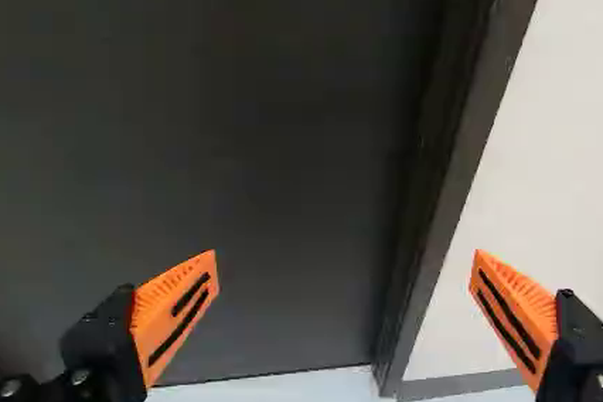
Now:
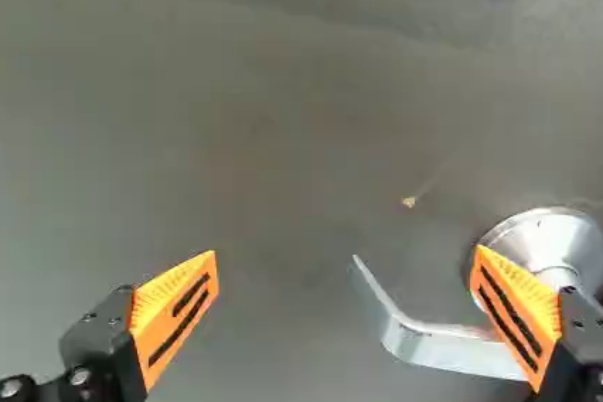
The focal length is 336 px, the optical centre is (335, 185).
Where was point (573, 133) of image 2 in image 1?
out of view
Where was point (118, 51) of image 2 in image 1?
out of view
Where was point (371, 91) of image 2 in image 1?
out of view
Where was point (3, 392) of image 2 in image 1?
on the gripper
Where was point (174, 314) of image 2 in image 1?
on the gripper
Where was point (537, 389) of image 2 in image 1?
on the gripper
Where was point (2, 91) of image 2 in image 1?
out of view
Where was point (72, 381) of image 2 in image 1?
on the gripper
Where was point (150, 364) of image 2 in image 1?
on the gripper
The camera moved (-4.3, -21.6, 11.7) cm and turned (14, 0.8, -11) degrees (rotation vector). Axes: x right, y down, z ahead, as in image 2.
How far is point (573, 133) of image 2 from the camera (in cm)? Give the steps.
Match in image 1: out of view, so can't triangulate
Depth: about 18.1 cm
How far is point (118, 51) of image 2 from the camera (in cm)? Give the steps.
Match in image 1: out of view, so can't triangulate
Depth: about 16.5 cm
